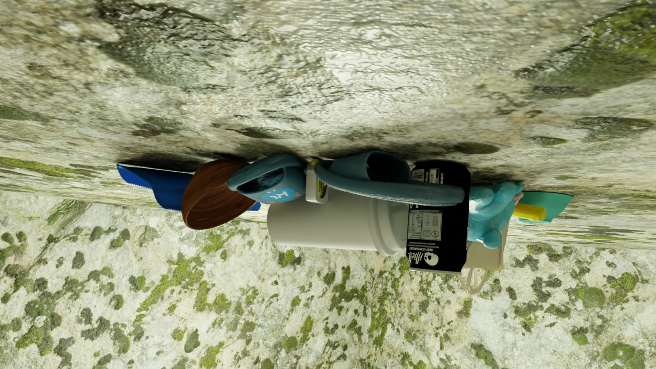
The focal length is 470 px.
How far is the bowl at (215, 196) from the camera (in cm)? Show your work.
Edges: (181, 202), (255, 202)
True size across the line of sight: about 12.0 cm
Size in the image = 255 - 181 = 74 px
Depth = focal length * true size / size in the image = 470 * 12.0 / 74 = 76.2 cm
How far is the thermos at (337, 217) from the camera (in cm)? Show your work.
Edges: (267, 213), (407, 227)
True size across the line of sight: about 23.0 cm
Size in the image = sqrt((407 - 267)^2 + (227 - 213)^2) = 141 px
Depth = focal length * true size / size in the image = 470 * 23.0 / 141 = 76.7 cm
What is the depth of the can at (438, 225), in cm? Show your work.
Edges: (442, 160), (435, 272)
True size across the line of sight: about 15.3 cm
Size in the image = sqrt((442 - 435)^2 + (272 - 160)^2) = 112 px
Depth = focal length * true size / size in the image = 470 * 15.3 / 112 = 64.2 cm
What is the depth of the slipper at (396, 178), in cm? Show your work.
Edges: (314, 166), (465, 193)
True size across the line of sight: about 19.6 cm
Size in the image = sqrt((465 - 314)^2 + (193 - 166)^2) = 153 px
Depth = focal length * true size / size in the image = 470 * 19.6 / 153 = 60.2 cm
